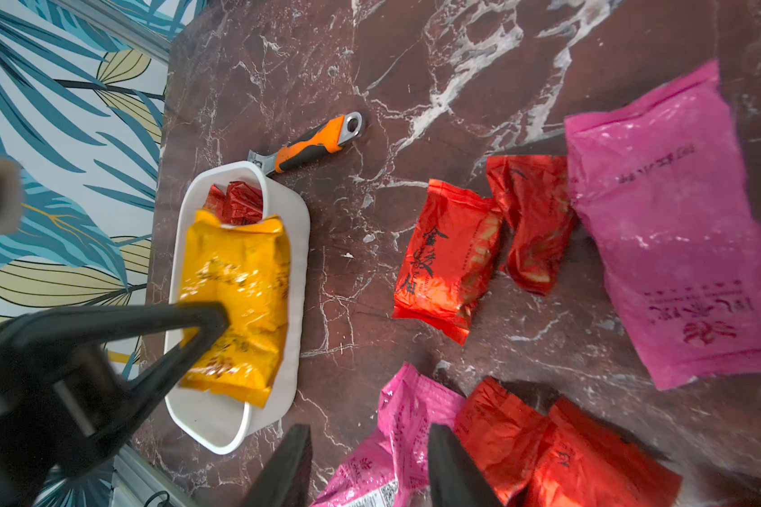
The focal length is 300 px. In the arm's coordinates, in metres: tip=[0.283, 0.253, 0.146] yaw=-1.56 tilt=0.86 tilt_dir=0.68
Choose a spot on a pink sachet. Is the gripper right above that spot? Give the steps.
Pink sachet: pixel (703, 282)
Where the gripper would land: (484, 379)
Error right in the image ≈ 0.099 m
Error up in the image ≈ 0.050 m
Image right, in the arm's axes = (cos(yaw), sin(yaw)) = (cos(-1.56), sin(-1.56)) = (0.011, -1.000)
Image up, in the arm's axes = (-sin(yaw), cos(yaw)) = (1.000, 0.011)
Move = error right · image right + error up · image up = 0.099 · (0.011, -1.000) + 0.050 · (1.000, 0.011) = (0.051, -0.098) m
Goal = tip + move = (0.283, 0.253) + (0.051, -0.098) = (0.334, 0.155) m
Distance to move = √(0.051² + (-0.098)²) = 0.110 m
Lined up (within 0.02 m)? 0.110 ≥ 0.02, so no
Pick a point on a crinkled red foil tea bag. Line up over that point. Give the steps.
Crinkled red foil tea bag: pixel (601, 492)
Where the gripper would land: (484, 379)
Error right in the image ≈ 0.058 m
Error up in the image ≈ -0.039 m
Image right, in the arm's axes = (cos(yaw), sin(yaw)) = (cos(-1.56), sin(-1.56)) = (0.011, -1.000)
Image up, in the arm's axes = (-sin(yaw), cos(yaw)) = (1.000, 0.011)
Move = error right · image right + error up · image up = 0.058 · (0.011, -1.000) + (-0.039) · (1.000, 0.011) = (-0.038, -0.058) m
Goal = tip + move = (0.283, 0.253) + (-0.038, -0.058) = (0.245, 0.195) m
Distance to move = √((-0.038)² + (-0.058)²) = 0.069 m
Already lined up (within 0.02 m)? 0.069 ≥ 0.02, so no
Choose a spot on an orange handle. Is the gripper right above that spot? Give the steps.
Orange handle: pixel (316, 143)
Where the gripper would land: (484, 379)
Error right in the image ≈ -0.143 m
Error up in the image ≈ 0.195 m
Image right, in the arm's axes = (cos(yaw), sin(yaw)) = (cos(-1.56), sin(-1.56)) = (0.011, -1.000)
Image up, in the arm's axes = (-sin(yaw), cos(yaw)) = (1.000, 0.011)
Move = error right · image right + error up · image up = -0.143 · (0.011, -1.000) + 0.195 · (1.000, 0.011) = (0.193, 0.145) m
Goal = tip + move = (0.283, 0.253) + (0.193, 0.145) = (0.476, 0.398) m
Distance to move = √(0.193² + 0.145²) = 0.241 m
Lined up (within 0.02 m)? 0.241 ≥ 0.02, so no
